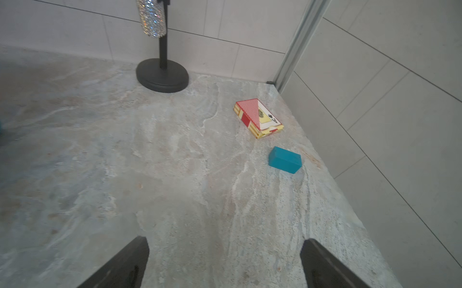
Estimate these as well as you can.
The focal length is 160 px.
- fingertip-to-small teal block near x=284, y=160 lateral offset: Right: 10.2 cm.
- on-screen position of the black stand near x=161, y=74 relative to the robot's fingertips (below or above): Above.
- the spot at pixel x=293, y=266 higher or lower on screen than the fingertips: Lower.
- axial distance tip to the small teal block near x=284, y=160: 18.7 cm.
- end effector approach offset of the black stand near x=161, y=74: 34.2 cm.
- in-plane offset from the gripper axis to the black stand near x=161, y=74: Left: 15.4 cm, up: 6.3 cm.
